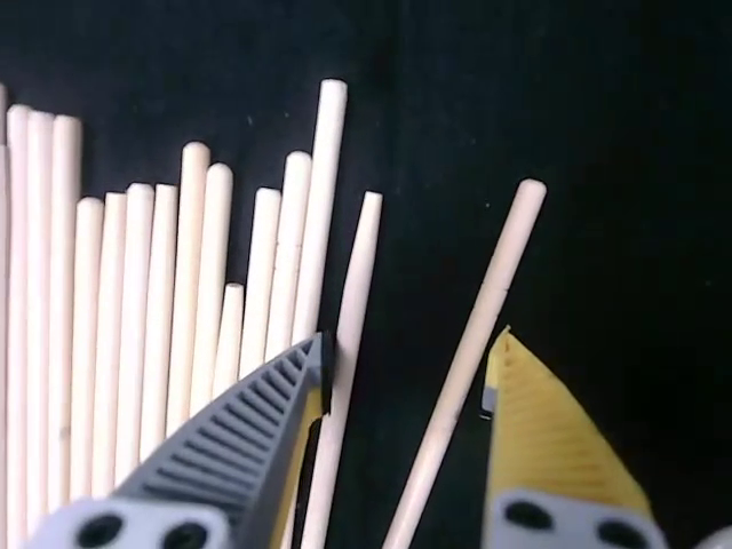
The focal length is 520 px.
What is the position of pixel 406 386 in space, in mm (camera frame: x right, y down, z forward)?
(13, 29, 129)

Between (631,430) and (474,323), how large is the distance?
0.146 feet

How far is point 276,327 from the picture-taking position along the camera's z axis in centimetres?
13.1

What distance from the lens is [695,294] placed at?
0.373 ft

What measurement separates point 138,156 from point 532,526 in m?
0.114

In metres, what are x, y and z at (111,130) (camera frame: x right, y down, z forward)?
(-0.059, -0.033, 0.126)

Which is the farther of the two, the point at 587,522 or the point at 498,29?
the point at 498,29

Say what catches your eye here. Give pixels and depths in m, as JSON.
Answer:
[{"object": "counter", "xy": [641, 172], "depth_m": 0.110}]

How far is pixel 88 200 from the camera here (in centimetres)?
13.2

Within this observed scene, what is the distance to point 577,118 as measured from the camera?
10.9 centimetres

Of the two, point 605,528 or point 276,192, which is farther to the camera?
point 276,192

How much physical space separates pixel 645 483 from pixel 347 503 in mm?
74

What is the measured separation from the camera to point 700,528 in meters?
0.125

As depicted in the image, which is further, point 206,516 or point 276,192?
point 276,192

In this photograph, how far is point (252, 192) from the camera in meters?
0.128

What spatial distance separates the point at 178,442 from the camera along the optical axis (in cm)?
9.3

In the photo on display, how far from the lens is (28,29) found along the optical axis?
0.120 meters

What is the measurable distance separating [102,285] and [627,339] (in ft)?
0.427
